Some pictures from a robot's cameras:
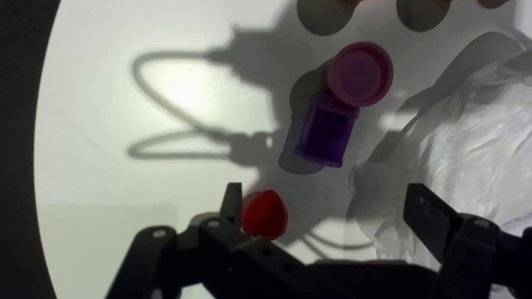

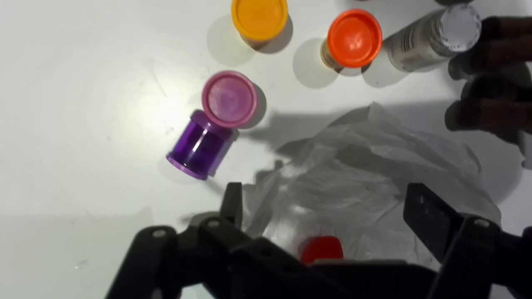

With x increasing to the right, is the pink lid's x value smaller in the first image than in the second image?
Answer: no
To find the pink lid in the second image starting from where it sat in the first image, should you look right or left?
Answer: left
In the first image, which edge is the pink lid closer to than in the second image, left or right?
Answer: right
